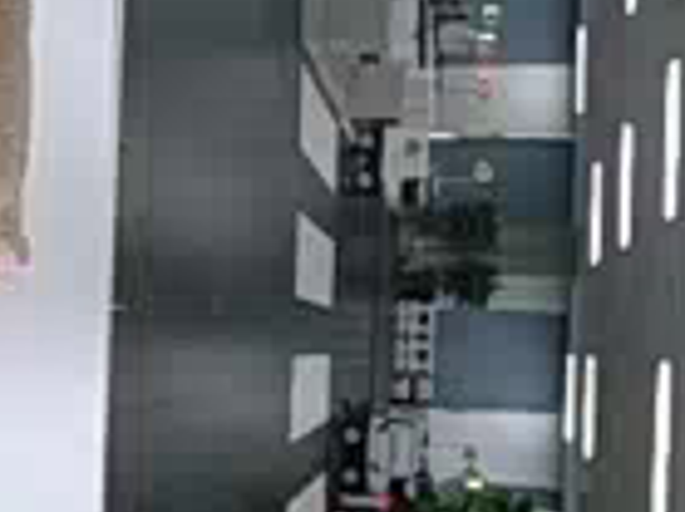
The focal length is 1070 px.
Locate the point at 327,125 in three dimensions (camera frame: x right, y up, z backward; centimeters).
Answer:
(-13.1, 97.3, -818.5)

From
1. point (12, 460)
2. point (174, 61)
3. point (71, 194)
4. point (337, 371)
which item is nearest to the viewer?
point (12, 460)

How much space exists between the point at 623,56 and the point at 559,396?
3.159m

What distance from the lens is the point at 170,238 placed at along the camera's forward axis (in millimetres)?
3916

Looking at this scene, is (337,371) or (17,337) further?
(337,371)

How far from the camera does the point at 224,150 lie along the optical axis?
4.754 metres

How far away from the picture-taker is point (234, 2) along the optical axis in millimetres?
4935

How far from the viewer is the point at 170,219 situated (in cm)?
391.3

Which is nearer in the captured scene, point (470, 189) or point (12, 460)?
point (12, 460)

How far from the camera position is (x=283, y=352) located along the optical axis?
21.179 feet

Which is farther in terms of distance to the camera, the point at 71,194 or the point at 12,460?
the point at 71,194

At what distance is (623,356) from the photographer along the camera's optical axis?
9.513 meters

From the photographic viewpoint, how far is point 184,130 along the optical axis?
13.469 feet

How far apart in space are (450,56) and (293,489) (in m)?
5.167

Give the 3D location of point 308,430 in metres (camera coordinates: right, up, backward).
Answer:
(-0.254, -1.233, -7.454)

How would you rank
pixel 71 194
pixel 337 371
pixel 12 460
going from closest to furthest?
1. pixel 12 460
2. pixel 71 194
3. pixel 337 371

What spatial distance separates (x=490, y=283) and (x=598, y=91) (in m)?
2.001

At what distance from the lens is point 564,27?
33.998 feet

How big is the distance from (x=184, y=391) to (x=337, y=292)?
15.940ft

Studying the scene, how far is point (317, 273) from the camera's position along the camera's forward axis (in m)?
7.842

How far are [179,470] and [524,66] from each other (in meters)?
7.172

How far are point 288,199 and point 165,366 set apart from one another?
2732 mm

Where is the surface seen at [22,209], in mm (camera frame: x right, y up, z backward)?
(-157, 23, -515)
